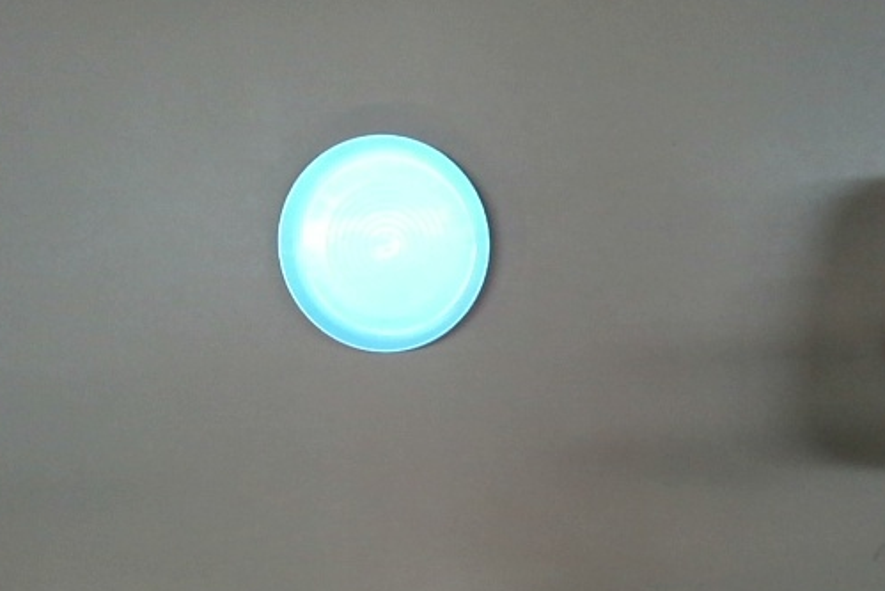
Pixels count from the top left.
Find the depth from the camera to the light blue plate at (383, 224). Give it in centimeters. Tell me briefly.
I'd say 60.3 cm.
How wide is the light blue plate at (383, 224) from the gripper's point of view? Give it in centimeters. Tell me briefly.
18.4 cm, roughly.
